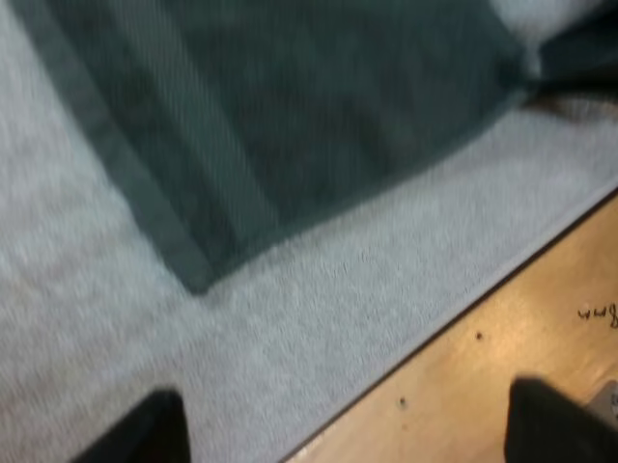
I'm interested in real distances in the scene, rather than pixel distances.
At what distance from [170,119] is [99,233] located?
7.3 centimetres

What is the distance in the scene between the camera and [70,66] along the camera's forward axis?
31.0 centimetres

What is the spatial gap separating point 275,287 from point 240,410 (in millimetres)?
69

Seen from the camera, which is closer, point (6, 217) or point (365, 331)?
point (6, 217)

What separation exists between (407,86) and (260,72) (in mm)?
95

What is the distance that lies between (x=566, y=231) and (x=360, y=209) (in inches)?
6.09

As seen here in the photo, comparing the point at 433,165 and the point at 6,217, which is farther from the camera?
the point at 433,165

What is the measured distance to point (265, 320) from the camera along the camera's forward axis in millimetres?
330

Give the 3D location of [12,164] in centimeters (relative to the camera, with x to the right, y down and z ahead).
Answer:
(-15.5, -3.9, 29.7)

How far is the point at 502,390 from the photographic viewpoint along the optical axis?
38.2cm

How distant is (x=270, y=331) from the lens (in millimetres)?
330

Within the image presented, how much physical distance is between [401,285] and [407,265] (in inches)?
0.50

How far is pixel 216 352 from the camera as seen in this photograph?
31.9 cm

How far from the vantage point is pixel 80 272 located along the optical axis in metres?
0.302

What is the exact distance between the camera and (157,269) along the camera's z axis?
31.4cm

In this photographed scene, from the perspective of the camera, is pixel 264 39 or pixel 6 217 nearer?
pixel 6 217

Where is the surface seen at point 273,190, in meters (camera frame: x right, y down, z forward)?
(-0.028, -0.030, 0.338)

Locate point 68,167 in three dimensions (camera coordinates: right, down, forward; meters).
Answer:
(-0.131, -0.039, 0.305)

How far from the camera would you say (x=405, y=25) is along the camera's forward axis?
1.232 ft

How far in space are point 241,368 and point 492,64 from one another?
0.256 m

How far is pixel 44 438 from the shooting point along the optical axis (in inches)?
11.35
